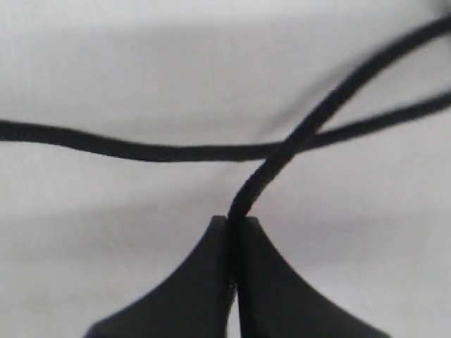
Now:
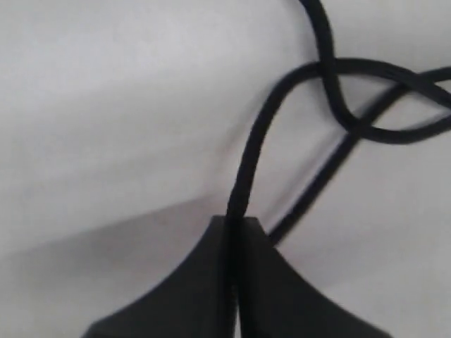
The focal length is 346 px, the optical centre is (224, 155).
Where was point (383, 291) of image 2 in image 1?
[348, 184]
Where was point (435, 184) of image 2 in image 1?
[445, 64]
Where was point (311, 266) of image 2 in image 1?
[269, 134]
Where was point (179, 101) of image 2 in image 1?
out of view
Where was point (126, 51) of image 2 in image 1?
out of view
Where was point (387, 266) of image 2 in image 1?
[360, 155]
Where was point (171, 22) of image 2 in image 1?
out of view
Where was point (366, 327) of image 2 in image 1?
on the gripper
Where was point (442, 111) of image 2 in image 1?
out of view
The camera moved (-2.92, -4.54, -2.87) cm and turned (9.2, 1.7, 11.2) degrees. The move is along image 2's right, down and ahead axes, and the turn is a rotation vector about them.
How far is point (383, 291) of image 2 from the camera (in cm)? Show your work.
Same point in image 1: (348, 184)
Lens distortion: small
Without the rotation = (348, 184) rotated by (-9.2, -1.7, -11.2) degrees = (348, 216)
Shift in y = 216 − 291 = -75 px
Pixels from centre = 216 − 155 = 61 px
Depth = (focal length × move down − pixels from centre × move ahead) ÷ shift = (346 × (-4.54) − 61 × (-2.87)) ÷ (-75) = (-1570.84 − (-175.07)) ÷ (-75) = -1395.77 ÷ (-75) = 18.6 cm
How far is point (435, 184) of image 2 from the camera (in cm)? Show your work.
Same point in image 1: (445, 64)
Lens distortion: small
Without the rotation = (445, 64) rotated by (-9.2, -1.7, -11.2) degrees = (408, 85)
Shift in y = 85 − 184 = -99 px
Pixels from centre = 85 − 155 = -70 px
Depth = (focal length × move down − pixels from centre × move ahead) ÷ shift = (346 × (-4.54) − (-70) × (-2.87)) ÷ (-99) = (-1570.84 − 200.9) ÷ (-99) = -1771.74 ÷ (-99) = 17.9 cm
